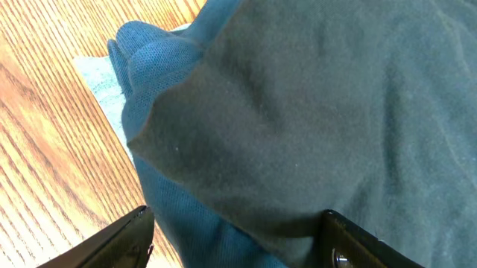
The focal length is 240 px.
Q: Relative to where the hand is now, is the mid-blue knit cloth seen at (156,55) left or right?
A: My answer: left.
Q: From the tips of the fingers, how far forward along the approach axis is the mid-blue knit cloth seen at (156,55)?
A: About 0.042 meters along the axis.
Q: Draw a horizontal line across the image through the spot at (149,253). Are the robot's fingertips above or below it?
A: The robot's fingertips appear above the spot at (149,253) in the image.
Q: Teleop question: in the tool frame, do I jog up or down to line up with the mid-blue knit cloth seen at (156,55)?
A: Shift up.
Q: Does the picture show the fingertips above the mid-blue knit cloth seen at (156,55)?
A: No.
